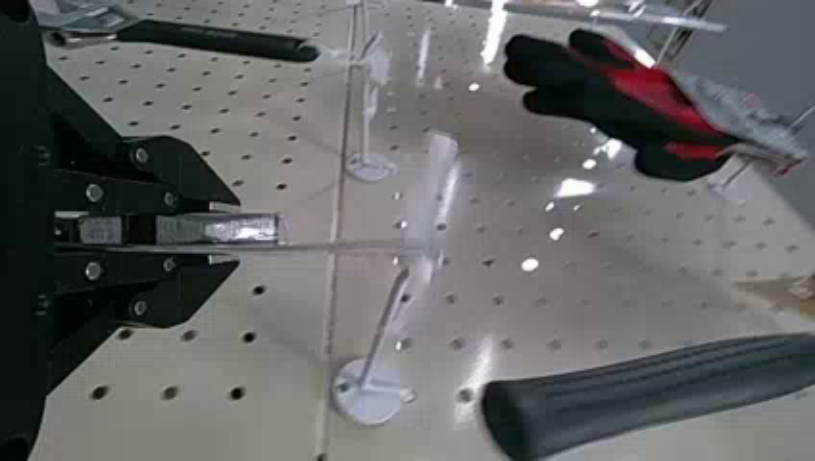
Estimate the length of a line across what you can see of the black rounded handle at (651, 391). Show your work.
Actual size: about 2.1 cm
Opposite edges: (645, 358), (657, 424)
Size in the image = sqrt((657 - 645)^2 + (424 - 358)^2) = 67 px
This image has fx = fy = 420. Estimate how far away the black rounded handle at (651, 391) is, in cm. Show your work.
Distance from the camera = focal length * actual size / size in the image = 420 * 2.1 / 67 = 13.2 cm
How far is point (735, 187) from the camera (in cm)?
38.7
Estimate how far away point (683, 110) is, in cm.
27.2
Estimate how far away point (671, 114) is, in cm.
25.5
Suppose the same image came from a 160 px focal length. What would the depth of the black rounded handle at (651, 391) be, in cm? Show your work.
Distance from the camera = focal length * actual size / size in the image = 160 * 2.1 / 67 = 5.0 cm
